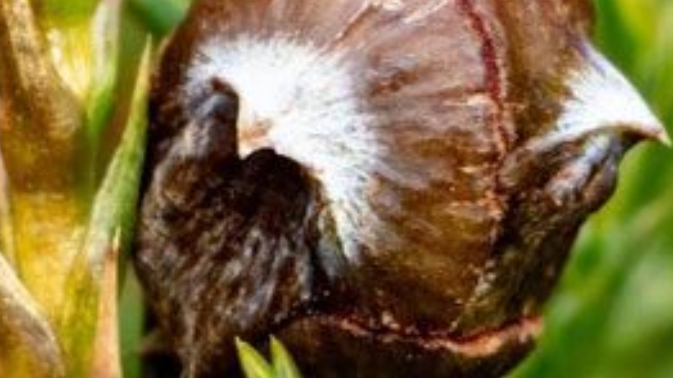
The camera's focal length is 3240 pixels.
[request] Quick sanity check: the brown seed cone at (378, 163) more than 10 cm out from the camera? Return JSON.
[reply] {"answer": false}
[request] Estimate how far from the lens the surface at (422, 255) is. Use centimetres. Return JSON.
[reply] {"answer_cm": 6.3}
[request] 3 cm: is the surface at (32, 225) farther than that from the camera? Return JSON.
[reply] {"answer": true}
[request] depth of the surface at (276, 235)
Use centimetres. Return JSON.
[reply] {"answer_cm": 6.5}
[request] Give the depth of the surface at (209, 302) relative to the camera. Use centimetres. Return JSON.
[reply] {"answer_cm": 6.5}
